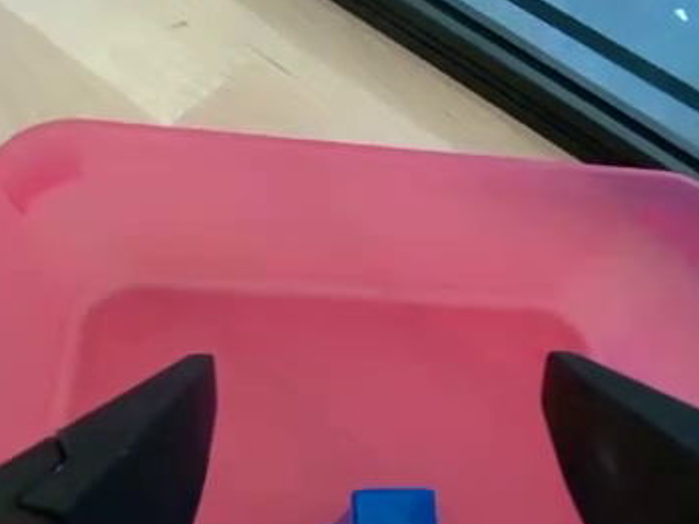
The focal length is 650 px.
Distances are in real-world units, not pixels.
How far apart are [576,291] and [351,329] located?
0.074 m

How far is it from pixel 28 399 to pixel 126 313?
0.042 m

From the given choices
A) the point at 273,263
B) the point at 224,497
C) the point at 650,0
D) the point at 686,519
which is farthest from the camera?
the point at 650,0

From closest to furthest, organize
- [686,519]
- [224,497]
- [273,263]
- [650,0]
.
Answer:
[686,519]
[224,497]
[273,263]
[650,0]

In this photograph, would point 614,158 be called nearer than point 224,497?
No

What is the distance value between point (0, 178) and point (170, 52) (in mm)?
128

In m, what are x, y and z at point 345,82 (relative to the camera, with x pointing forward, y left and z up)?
(0.262, 0.002, 0.072)

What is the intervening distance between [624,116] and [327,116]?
115mm

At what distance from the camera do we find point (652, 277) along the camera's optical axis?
7.56 inches

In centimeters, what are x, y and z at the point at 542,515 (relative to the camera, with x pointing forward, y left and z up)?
(19.2, -5.7, -7.5)

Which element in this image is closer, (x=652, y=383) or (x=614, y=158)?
(x=652, y=383)

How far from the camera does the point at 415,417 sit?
0.655 feet

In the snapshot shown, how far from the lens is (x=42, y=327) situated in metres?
0.175

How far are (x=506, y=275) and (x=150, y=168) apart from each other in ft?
0.374

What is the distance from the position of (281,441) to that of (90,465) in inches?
5.02

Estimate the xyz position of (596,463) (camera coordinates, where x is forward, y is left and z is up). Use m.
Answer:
(0.091, -0.034, -0.028)

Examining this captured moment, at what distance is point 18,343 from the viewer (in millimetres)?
157

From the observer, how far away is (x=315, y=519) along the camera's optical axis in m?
0.181

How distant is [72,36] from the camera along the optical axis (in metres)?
0.250

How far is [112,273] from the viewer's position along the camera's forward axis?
0.198 metres

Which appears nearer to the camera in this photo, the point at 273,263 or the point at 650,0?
the point at 273,263

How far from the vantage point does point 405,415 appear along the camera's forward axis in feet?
0.654

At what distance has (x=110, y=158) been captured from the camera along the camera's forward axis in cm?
15.6
